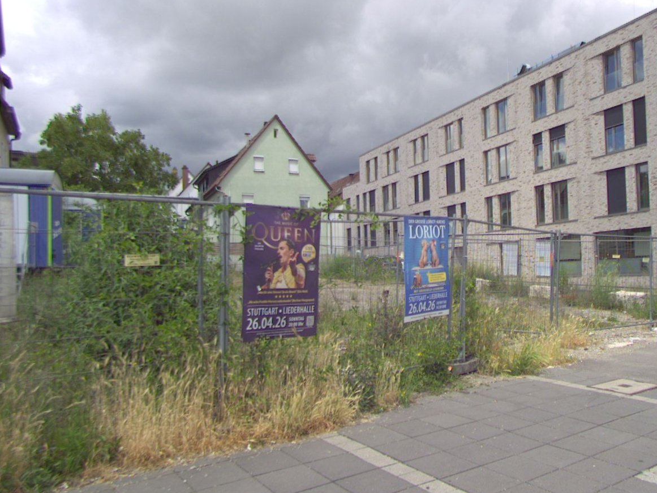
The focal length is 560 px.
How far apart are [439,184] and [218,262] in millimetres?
43840

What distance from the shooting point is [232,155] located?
45.4m

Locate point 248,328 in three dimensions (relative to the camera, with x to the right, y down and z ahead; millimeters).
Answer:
(-693, 701, 5073)

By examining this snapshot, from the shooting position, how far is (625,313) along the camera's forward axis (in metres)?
13.5

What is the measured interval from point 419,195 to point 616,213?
2209 cm

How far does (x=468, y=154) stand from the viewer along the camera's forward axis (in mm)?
43221

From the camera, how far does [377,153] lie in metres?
58.4

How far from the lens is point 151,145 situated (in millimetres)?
42772

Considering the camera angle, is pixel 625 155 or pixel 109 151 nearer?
pixel 625 155

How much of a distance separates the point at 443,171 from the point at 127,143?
955 inches

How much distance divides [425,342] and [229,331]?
129 inches

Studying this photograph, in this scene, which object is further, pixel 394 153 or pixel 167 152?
pixel 394 153

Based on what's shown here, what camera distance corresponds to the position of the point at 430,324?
300 inches

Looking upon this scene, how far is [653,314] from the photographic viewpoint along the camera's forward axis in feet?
42.8

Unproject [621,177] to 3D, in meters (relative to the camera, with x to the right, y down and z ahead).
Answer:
(16.36, -3.72, 29.91)

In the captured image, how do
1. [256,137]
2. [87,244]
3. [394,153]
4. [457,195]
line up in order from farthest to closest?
[394,153] > [457,195] > [256,137] > [87,244]

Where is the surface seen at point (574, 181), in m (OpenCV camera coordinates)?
(15.07, -3.86, 33.04)

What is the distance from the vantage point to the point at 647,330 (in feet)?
35.2

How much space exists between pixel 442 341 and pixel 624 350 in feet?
12.8

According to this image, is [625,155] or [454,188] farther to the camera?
[454,188]

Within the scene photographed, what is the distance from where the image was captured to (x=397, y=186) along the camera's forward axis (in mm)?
54363

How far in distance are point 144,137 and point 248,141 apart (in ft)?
23.2

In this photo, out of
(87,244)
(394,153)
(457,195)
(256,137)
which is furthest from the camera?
(394,153)
